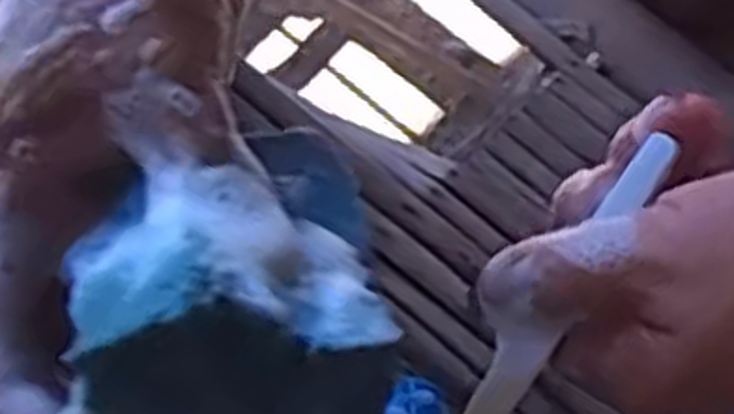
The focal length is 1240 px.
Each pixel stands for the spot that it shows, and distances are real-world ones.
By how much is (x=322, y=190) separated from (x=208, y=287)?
59 mm

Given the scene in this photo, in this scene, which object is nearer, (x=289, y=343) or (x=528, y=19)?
(x=289, y=343)

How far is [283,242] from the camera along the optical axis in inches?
10.68

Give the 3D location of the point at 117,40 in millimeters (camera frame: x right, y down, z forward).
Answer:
(-55, -36, 274)

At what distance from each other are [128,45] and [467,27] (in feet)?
2.835

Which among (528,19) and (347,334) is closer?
(347,334)

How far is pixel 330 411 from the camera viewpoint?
265 millimetres

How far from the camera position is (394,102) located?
108.0 centimetres

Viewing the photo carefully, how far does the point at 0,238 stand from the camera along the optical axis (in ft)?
0.922

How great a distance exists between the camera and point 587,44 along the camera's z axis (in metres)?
0.701

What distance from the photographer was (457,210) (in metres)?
0.654

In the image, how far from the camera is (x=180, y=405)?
10.04 inches

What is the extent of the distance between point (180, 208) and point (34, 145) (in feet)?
0.126

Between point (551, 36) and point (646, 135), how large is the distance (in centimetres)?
40.2

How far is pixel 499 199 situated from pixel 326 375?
407mm

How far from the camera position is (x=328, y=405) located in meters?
0.263

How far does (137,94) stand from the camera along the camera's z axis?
0.273 m

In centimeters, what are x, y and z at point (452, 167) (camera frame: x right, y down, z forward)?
(4.5, -2.0, 66.1)

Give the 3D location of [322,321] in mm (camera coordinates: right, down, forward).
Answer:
(-9, 24, 259)

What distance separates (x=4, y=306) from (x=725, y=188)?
0.550 ft
